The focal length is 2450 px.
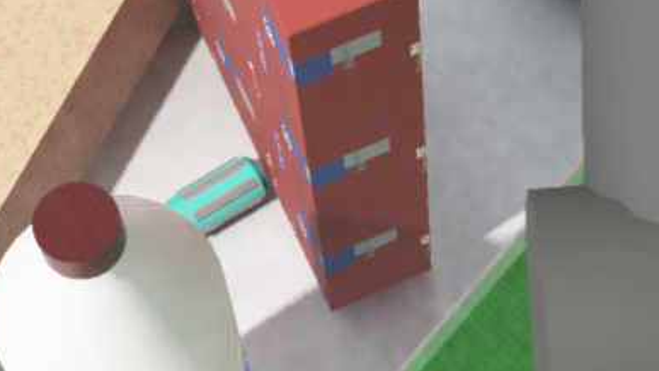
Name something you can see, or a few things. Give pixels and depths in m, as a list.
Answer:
- box [297,2]: 0.894 m

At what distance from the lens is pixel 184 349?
888mm

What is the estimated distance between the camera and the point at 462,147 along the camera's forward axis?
3.876ft

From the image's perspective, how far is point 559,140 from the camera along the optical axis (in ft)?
3.87

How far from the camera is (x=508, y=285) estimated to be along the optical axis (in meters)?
1.98

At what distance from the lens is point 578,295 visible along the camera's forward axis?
0.77m

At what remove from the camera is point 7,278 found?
2.938 ft

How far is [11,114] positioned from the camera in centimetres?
119.8
